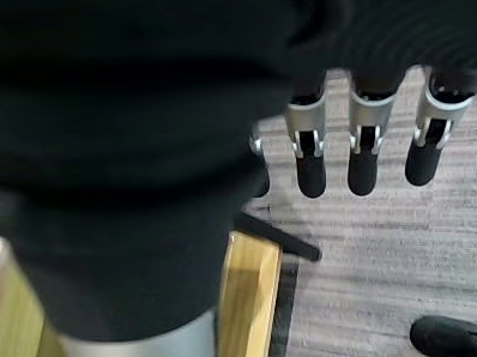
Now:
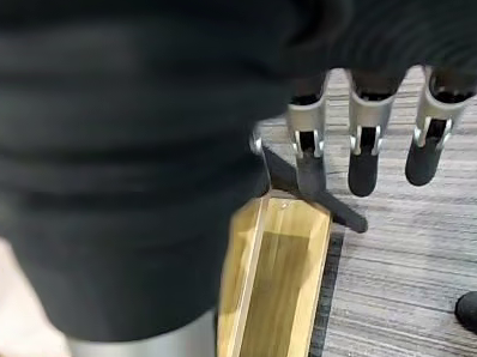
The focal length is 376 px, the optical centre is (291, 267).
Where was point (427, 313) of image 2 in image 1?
[383, 339]
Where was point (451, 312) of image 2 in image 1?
[406, 337]
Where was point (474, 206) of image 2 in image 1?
[422, 232]
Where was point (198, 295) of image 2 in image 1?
on the gripper
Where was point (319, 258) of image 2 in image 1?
[270, 290]
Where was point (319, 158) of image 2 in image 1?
on the gripper
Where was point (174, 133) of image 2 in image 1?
on the gripper
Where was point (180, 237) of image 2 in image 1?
on the gripper
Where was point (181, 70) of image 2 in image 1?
on the gripper
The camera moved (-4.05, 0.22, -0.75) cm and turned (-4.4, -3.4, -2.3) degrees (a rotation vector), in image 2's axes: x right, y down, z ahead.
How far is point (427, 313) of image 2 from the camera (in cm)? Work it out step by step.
Same point in image 1: (383, 339)
Lens distortion: small
With the camera's turn undone = (383, 339) rotated by (4.4, 3.4, 2.3) degrees = (403, 314)
Disparity in x = 403 − 427 = -24 px
Pixels from centre = 403 − 291 = 112 px
Depth = (focal length × move right − pixels from centre × move ahead) ÷ disparity = (376 × (-4.05) − 112 × (-0.75)) ÷ (-24) = (-1522.8 − (-84)) ÷ (-24) = -1438.8 ÷ (-24) = 59.9 cm
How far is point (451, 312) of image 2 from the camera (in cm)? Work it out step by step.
Same point in image 1: (406, 337)
Lens distortion: small
With the camera's turn undone = (406, 337) rotated by (4.4, 3.4, 2.3) degrees = (427, 314)
Disparity in x = 427 − 451 = -24 px
Pixels from centre = 427 − 291 = 136 px
Depth = (focal length × move right − pixels from centre × move ahead) ÷ disparity = (376 × (-4.05) − 136 × (-0.75)) ÷ (-24) = (-1522.8 − (-102)) ÷ (-24) = -1420.8 ÷ (-24) = 59.2 cm
